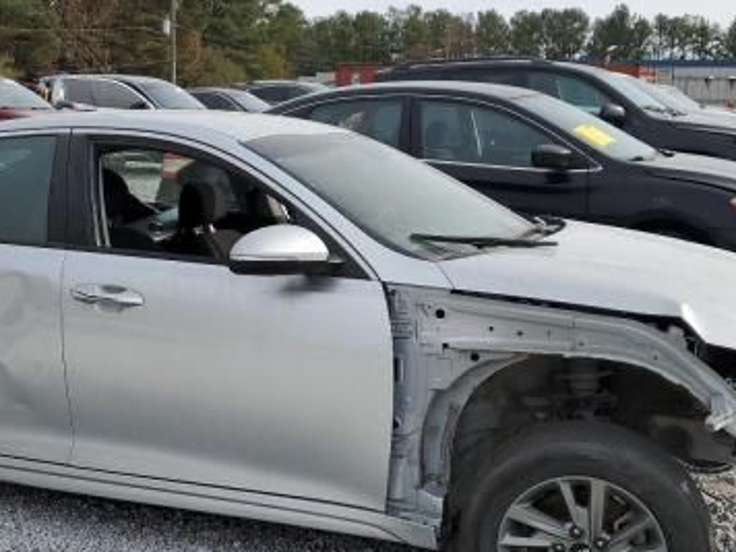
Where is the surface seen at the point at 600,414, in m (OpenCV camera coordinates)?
(0.78, 0.47, 3.80)

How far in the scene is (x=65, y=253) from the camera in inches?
157

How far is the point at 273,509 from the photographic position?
3.70 metres

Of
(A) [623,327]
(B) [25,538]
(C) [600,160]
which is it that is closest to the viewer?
(A) [623,327]

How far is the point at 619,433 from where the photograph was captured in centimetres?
340

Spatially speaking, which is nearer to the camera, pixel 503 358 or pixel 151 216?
pixel 503 358

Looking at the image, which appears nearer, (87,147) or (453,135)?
(87,147)

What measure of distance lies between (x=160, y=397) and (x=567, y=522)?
1.42 m

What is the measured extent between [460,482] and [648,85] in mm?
9524

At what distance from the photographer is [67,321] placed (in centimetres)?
390

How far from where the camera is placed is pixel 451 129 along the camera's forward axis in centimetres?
785

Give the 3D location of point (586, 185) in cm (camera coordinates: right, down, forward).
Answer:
(144, -60, 757)

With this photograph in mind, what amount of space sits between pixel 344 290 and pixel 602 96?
7571 mm

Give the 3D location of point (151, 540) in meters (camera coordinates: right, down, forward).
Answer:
(-0.81, 0.99, 4.06)

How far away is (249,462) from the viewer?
12.2 feet

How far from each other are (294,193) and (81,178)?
86 cm

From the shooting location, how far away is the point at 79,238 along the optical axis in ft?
13.1

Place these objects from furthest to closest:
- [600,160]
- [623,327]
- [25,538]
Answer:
[600,160] > [25,538] > [623,327]

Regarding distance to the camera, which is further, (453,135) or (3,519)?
(453,135)

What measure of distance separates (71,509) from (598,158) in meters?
4.61

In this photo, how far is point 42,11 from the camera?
2196 inches

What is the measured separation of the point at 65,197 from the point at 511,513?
198 centimetres

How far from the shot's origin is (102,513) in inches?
169
